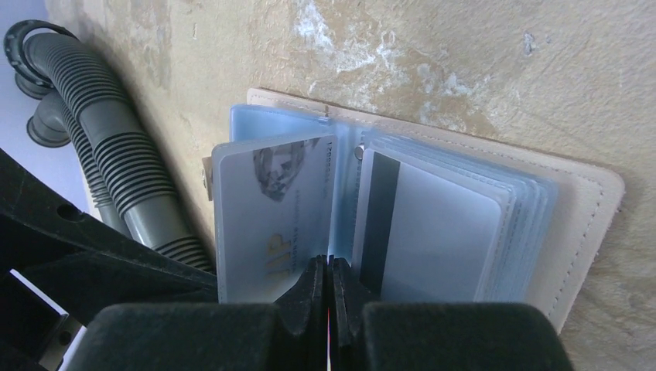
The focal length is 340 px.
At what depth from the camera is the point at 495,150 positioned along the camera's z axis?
10.4 centimetres

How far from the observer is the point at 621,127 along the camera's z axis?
82mm

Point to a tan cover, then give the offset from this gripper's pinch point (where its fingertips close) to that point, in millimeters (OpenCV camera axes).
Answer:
[589, 201], offset (72, -33, -56)

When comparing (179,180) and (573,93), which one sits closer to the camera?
(573,93)

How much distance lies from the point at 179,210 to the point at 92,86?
13.5 cm

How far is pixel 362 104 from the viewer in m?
0.134

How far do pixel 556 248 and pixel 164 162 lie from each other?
0.289 m

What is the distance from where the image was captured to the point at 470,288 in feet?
0.314

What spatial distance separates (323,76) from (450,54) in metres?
0.057

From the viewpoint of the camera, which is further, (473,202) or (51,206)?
(51,206)

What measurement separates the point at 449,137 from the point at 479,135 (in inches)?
0.40

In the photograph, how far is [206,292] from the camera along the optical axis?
0.129 m

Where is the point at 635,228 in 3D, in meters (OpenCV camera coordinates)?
(0.077, 0.010, 0.085)

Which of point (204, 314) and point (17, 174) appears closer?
point (204, 314)

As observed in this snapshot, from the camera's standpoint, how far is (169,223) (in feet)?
0.832

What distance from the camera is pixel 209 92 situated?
213 millimetres

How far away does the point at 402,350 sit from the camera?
0.104 ft

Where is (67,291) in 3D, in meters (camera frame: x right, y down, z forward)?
(-0.101, 0.039, 0.126)
